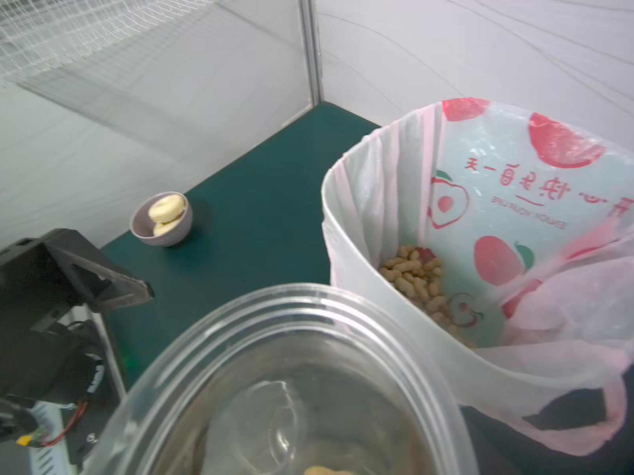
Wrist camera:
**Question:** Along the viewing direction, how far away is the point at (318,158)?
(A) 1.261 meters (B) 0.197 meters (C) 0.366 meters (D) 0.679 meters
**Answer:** (D)

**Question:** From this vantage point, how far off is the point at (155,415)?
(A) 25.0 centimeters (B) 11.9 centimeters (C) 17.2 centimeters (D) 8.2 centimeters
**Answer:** (D)

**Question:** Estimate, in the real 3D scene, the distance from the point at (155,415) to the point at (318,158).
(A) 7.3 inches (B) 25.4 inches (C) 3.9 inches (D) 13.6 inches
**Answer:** (B)

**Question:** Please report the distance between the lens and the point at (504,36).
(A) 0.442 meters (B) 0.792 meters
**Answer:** (A)

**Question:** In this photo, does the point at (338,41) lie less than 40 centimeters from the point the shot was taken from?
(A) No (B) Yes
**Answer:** (A)

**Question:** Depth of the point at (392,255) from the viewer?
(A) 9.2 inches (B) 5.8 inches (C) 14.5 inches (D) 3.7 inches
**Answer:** (C)

